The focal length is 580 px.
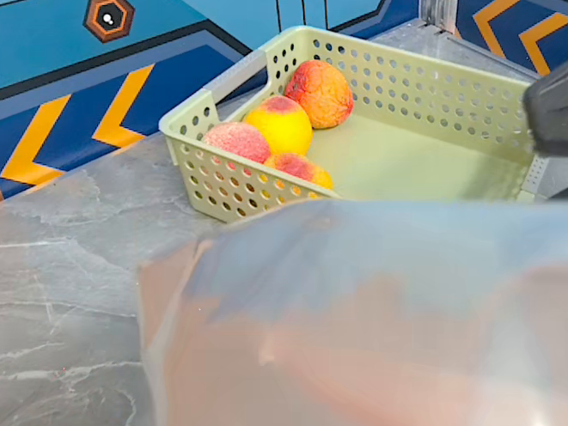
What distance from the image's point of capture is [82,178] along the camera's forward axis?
0.593 metres

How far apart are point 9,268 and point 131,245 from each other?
8.7cm

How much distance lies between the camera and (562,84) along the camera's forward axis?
122 millimetres

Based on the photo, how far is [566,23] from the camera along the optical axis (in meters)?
0.676

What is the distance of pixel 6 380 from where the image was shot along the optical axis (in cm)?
44.3

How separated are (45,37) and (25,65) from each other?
0.094ft

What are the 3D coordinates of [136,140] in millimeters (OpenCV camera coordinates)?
(-147, -75, 665)

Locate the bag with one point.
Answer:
(506, 376)

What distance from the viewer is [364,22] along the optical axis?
2.566ft

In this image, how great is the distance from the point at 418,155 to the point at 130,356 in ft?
0.981

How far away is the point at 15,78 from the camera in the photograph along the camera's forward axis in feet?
1.859

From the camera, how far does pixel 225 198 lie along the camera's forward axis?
19.70 inches

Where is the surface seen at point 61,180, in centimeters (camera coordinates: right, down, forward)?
(-19.3, -3.1, 59.4)

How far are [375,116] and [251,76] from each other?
5.34 inches

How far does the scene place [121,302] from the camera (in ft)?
1.570
